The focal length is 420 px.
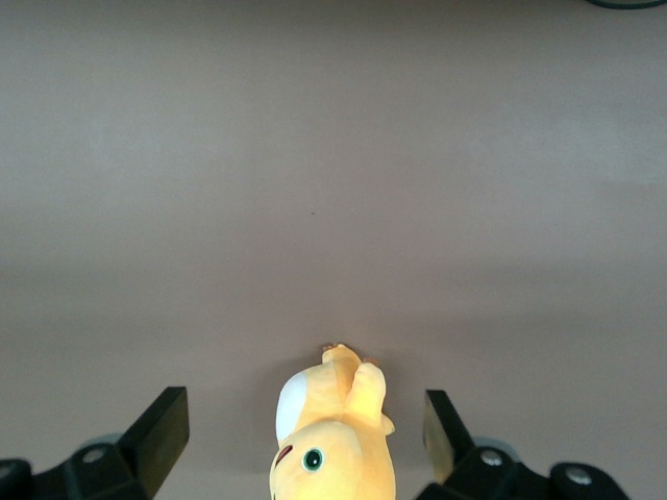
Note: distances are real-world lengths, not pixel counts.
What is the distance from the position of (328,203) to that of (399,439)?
0.333 m

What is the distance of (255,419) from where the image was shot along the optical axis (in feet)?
1.847

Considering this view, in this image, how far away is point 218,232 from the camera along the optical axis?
21.02 inches

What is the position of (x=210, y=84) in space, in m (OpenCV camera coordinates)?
(-0.160, -0.200, 0.511)

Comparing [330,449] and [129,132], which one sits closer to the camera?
[330,449]

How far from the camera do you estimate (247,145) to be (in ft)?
1.703

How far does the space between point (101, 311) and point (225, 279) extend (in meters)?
0.172

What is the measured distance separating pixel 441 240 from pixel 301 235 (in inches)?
7.06

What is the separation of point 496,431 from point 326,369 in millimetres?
266

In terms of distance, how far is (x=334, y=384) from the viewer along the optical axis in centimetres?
47.0

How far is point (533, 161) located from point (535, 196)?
43 mm

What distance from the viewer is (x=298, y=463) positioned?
44.1 cm

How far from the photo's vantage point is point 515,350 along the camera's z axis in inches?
21.66

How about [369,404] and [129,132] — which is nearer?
[369,404]

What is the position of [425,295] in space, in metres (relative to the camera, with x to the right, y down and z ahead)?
(0.112, 0.063, 0.539)

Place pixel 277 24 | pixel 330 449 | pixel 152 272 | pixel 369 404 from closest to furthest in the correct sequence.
pixel 330 449
pixel 369 404
pixel 277 24
pixel 152 272

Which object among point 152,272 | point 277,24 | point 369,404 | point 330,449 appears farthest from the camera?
point 152,272

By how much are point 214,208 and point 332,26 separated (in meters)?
0.267

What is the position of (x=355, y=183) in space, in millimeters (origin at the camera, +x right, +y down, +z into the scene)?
(20, -80, 523)

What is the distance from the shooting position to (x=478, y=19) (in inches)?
19.78

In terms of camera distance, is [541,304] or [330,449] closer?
[330,449]

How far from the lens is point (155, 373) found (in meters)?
0.560

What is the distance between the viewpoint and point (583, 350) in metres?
0.552
